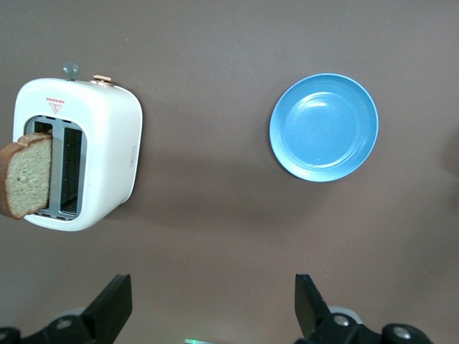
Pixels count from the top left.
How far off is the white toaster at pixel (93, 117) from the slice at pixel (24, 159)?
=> 9.9 cm
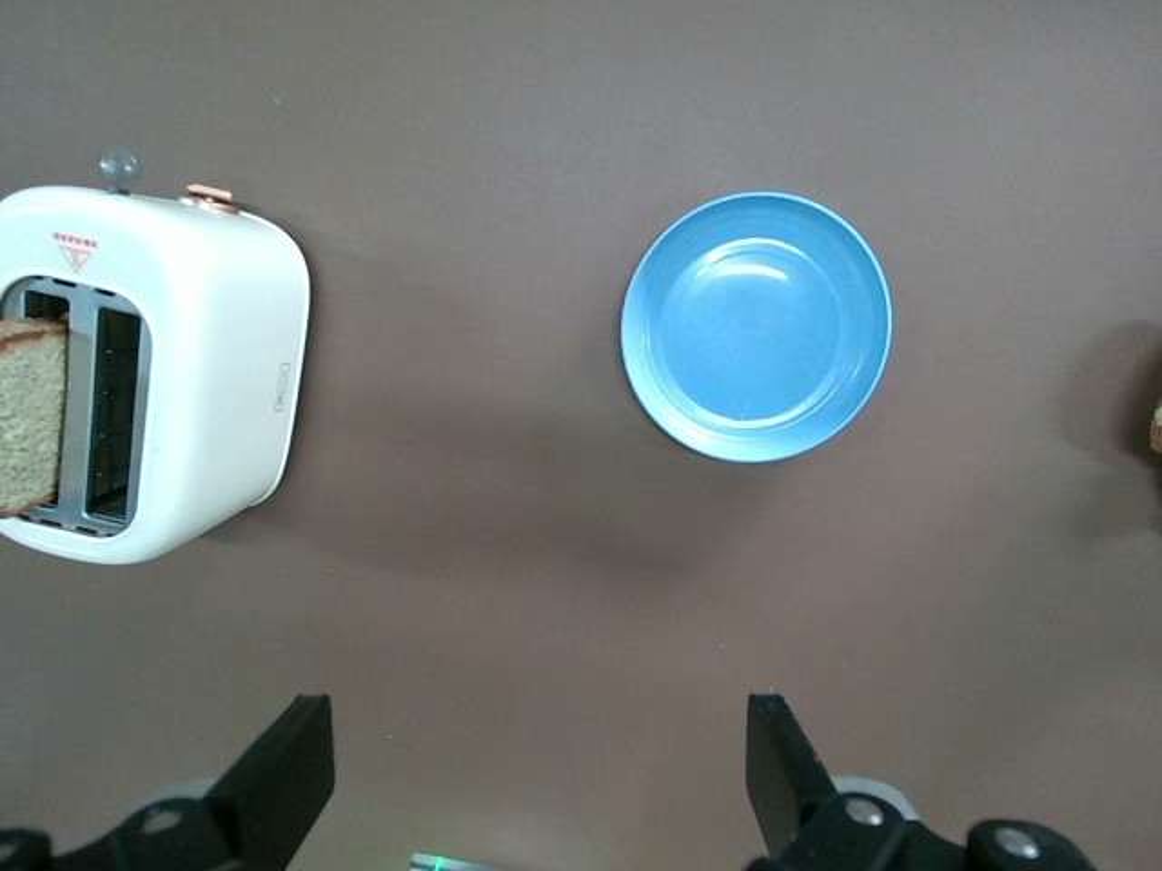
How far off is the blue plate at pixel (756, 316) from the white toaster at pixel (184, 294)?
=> 38.5 cm
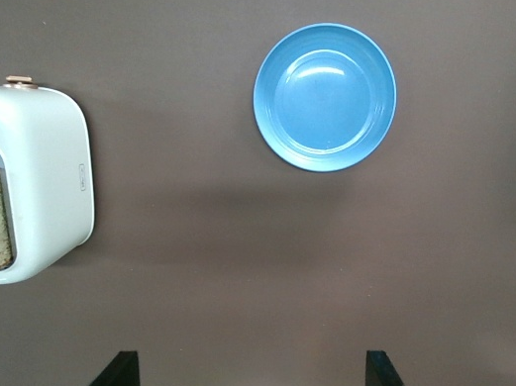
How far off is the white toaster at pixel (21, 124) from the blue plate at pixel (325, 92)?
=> 37.9 cm
